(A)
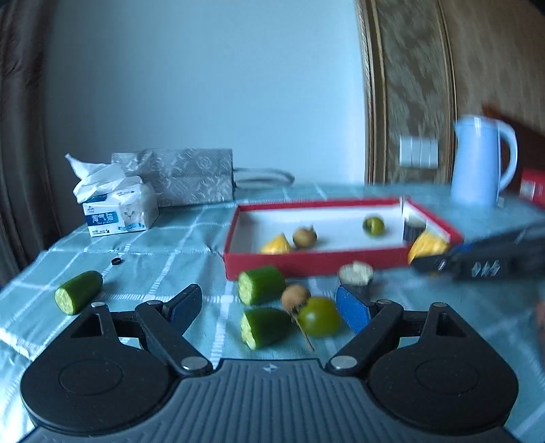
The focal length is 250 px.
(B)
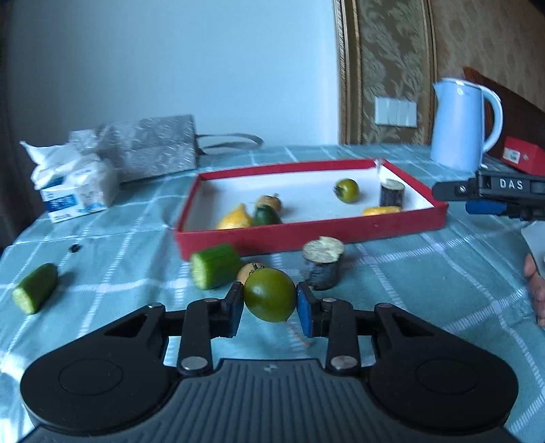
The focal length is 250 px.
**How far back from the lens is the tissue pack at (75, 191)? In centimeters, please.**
About 33.4cm.

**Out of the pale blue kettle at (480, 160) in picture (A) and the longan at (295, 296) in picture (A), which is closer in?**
The longan is closer to the camera.

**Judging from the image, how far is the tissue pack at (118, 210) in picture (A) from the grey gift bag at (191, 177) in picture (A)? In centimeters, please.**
They're about 18.9cm apart.

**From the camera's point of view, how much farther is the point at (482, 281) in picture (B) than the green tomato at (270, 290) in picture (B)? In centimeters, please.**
My estimate is 4.4cm.

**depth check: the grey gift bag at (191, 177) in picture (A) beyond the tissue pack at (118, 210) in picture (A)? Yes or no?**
yes

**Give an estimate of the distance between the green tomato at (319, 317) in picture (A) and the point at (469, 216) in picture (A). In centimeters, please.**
Around 48.8cm, point to point.

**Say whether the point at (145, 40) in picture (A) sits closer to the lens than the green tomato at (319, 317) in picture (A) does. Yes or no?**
no

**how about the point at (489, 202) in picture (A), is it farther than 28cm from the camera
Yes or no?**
yes

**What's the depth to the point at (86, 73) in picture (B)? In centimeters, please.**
56.7cm, roughly.

